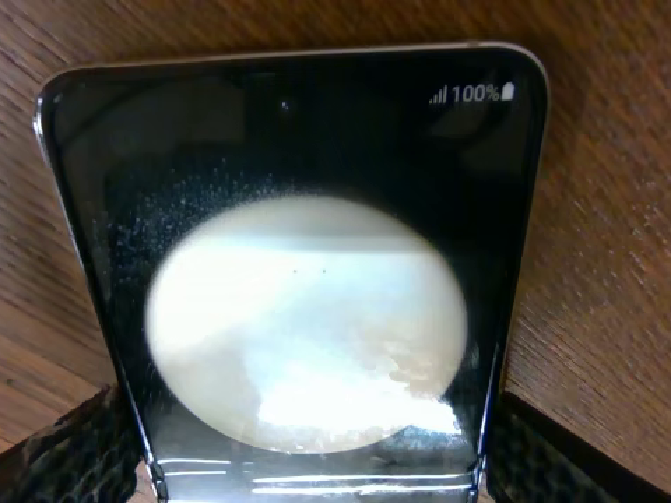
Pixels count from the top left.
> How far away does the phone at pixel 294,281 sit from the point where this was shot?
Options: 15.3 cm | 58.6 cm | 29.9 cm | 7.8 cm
7.8 cm
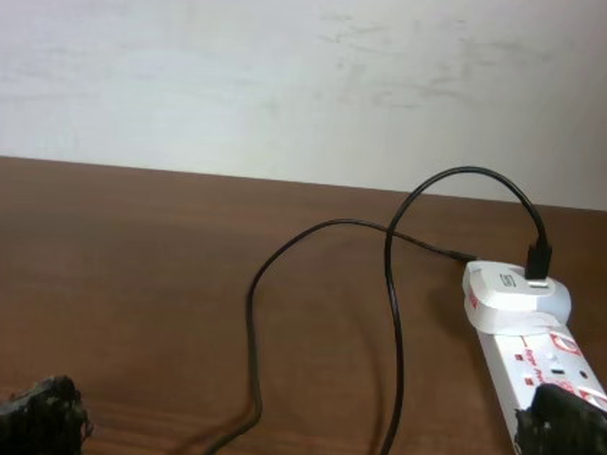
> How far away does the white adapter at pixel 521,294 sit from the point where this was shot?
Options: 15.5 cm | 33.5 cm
33.5 cm
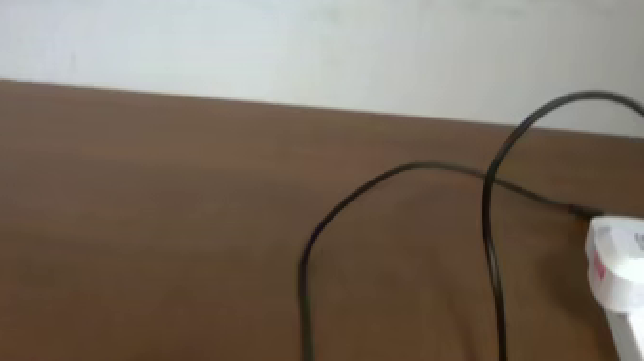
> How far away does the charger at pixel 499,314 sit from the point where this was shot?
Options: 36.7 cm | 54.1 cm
36.7 cm
